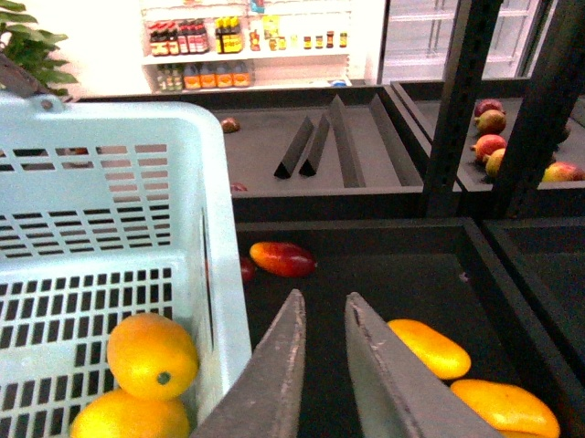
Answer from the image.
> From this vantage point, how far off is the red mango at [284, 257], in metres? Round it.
0.66m
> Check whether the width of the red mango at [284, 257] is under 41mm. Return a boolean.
false
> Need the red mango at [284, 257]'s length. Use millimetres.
121mm
